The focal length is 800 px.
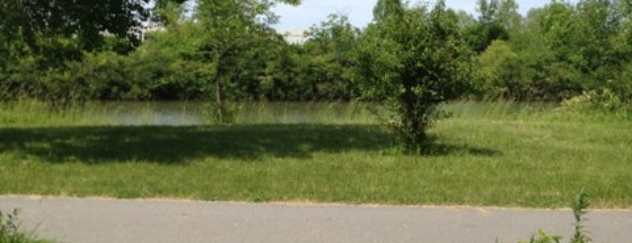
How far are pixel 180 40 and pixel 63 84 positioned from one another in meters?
4.47

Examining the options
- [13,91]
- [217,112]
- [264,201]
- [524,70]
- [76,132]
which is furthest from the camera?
[524,70]

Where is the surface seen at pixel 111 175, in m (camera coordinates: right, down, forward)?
(-2.74, 0.72, 10.64)

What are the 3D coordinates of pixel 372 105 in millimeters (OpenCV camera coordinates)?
(1049, -293, 14788)

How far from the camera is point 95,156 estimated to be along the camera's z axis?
1238 centimetres

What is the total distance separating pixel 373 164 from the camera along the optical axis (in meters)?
11.7

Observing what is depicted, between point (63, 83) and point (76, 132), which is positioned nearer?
point (76, 132)

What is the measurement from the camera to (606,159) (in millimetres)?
12717

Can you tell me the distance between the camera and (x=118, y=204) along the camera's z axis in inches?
350

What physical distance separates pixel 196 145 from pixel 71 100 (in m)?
11.3

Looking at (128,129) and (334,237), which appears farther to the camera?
(128,129)

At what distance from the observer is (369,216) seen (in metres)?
8.29

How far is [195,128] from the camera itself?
17785 millimetres

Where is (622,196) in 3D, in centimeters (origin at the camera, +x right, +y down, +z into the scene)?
(359, 88, 934)

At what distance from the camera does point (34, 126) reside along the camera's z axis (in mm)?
18620

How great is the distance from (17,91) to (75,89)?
2.25 meters

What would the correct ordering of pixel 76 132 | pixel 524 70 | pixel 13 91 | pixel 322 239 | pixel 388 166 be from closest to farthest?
pixel 322 239, pixel 388 166, pixel 76 132, pixel 13 91, pixel 524 70

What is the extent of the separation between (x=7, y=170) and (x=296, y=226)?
5.29 metres

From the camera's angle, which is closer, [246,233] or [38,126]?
[246,233]

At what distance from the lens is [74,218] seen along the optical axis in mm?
8103

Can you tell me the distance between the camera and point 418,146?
42.9 feet

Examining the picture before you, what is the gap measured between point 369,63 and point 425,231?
19.5 feet

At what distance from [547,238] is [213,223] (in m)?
3.80
